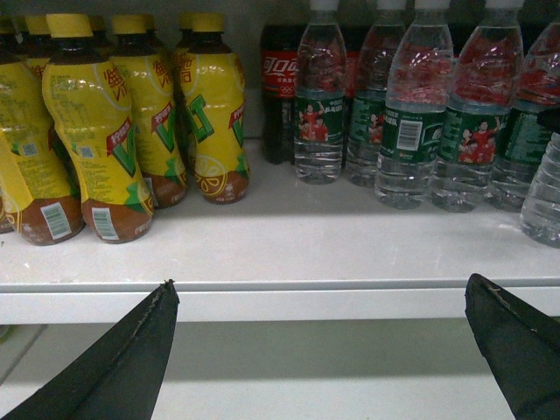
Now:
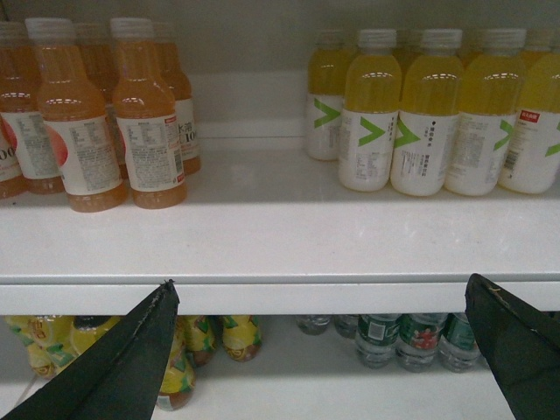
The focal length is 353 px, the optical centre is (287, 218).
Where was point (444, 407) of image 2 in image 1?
[505, 242]
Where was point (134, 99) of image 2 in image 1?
out of view
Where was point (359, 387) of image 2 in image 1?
[383, 225]
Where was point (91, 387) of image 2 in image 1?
on the gripper
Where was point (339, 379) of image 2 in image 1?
[354, 219]
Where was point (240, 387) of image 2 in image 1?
[216, 224]
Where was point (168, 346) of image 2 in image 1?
on the gripper
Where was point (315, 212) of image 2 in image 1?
out of view
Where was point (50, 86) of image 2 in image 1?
out of view
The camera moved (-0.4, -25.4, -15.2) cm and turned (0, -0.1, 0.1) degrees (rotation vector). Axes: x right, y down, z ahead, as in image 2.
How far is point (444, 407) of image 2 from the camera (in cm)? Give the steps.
Same point in image 1: (505, 242)
Lens distortion: small
Without the rotation = (505, 242) rotated by (0, 0.1, -0.1) degrees = (506, 242)
Disparity in y = 242 − 407 = -165 px
Pixels from centre = 242 − 218 = 24 px
Depth = (focal length × move down − pixels from centre × move ahead) ÷ disparity = (353 × (-25.4) − 24 × (-15.2)) ÷ (-165) = (-8966.2 − (-364.8)) ÷ (-165) = -8601.4 ÷ (-165) = 52.1 cm
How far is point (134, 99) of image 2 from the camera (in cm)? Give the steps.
Same point in image 1: out of view, so can't triangulate
Depth by eye ≈ 35.5 cm
